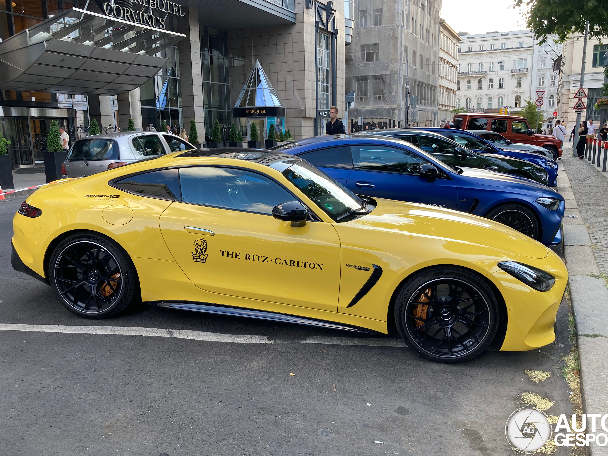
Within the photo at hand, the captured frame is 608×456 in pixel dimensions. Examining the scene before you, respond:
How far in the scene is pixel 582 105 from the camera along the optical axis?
26732 mm

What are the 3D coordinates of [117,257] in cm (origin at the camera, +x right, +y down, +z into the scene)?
(-155, 25, 436)

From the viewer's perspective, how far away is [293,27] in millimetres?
36476

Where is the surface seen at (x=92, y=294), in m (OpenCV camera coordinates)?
(-1.83, 0.57, 4.51)

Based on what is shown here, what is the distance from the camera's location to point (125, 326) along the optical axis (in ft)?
14.5

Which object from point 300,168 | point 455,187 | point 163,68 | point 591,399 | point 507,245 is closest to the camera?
point 591,399

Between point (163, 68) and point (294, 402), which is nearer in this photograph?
point (294, 402)

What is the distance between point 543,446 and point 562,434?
0.19 metres

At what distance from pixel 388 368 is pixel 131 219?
94.0 inches

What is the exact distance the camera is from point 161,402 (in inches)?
128

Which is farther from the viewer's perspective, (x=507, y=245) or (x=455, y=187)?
(x=455, y=187)

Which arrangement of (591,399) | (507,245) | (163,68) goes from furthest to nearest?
(163,68), (507,245), (591,399)

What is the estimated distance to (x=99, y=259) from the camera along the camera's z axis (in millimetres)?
4448

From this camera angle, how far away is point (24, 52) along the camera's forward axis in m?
18.6

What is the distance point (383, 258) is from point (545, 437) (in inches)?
58.8

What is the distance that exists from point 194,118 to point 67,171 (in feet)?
66.1

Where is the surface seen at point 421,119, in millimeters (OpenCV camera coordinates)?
(16883, -15566, 75159)

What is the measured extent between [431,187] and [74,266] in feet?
14.8

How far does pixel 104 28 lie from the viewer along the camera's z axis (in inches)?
803

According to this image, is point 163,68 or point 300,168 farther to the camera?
point 163,68

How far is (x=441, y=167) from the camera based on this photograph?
703cm

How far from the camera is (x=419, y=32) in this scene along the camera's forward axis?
236ft

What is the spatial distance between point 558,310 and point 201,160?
357cm
